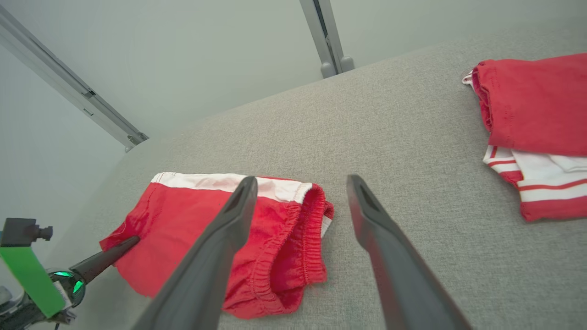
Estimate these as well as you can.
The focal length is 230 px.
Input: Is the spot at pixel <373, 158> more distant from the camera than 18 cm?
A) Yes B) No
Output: A)
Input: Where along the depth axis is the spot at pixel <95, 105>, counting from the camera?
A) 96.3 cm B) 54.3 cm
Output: A)
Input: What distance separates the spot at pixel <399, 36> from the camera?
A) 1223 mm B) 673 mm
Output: B)
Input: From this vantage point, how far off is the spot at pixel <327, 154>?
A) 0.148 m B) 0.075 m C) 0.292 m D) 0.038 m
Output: C)
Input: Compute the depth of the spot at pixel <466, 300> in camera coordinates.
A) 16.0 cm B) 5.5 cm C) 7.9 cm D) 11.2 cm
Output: A)
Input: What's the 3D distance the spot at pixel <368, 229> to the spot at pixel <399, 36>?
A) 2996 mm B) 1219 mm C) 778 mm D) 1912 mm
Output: C)
